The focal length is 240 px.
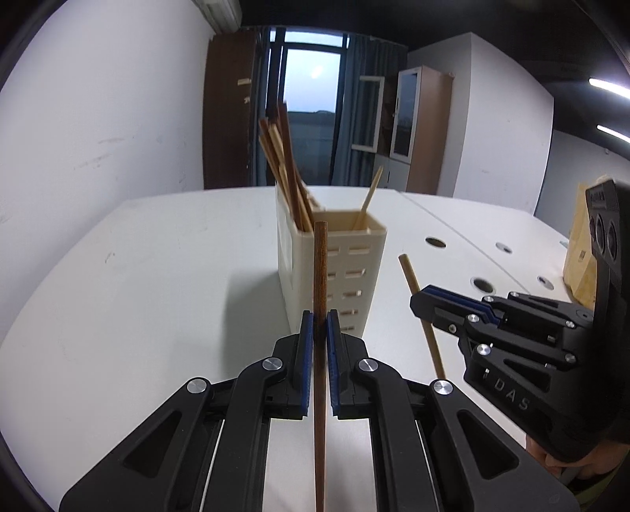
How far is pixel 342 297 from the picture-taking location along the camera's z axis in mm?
201

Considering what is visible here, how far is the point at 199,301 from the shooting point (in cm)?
31.5

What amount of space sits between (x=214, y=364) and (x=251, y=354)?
0.148ft

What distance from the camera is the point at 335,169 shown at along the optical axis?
2857 mm

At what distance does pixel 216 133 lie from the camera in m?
1.73

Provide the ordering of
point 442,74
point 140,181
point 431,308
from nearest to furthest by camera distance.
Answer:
point 431,308 < point 140,181 < point 442,74

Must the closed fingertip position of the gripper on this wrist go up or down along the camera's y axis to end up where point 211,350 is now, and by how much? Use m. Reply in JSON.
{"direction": "down", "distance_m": 0.069}

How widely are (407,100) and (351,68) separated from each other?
3.125ft

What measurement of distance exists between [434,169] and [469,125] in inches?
22.70

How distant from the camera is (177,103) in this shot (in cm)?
108.8

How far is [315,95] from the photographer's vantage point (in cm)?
244.6

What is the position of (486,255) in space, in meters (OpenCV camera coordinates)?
(0.428, -0.014, 0.512)

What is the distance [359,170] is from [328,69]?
1384 mm

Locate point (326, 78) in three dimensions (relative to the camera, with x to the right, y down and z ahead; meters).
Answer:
(0.085, -2.212, 2.325)

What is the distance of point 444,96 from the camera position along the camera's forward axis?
1602mm

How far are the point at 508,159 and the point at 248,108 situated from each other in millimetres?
2497

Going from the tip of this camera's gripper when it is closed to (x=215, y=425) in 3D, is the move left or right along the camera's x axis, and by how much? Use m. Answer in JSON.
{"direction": "left", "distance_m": 0.033}

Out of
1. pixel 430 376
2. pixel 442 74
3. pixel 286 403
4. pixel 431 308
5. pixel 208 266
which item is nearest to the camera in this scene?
pixel 286 403

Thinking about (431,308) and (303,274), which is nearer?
(431,308)

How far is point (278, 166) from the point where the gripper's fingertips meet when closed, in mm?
124

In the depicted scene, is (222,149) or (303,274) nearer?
(303,274)

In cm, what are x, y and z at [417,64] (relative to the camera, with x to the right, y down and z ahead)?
(114.5, -228.5, 193.6)

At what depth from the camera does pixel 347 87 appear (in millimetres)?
2285

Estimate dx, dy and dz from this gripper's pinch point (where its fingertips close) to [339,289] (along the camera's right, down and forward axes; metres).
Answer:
(0.017, -0.011, 0.064)

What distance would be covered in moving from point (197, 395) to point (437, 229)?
67.0 cm

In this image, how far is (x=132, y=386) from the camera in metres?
0.18

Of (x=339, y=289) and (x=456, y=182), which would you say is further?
(x=456, y=182)
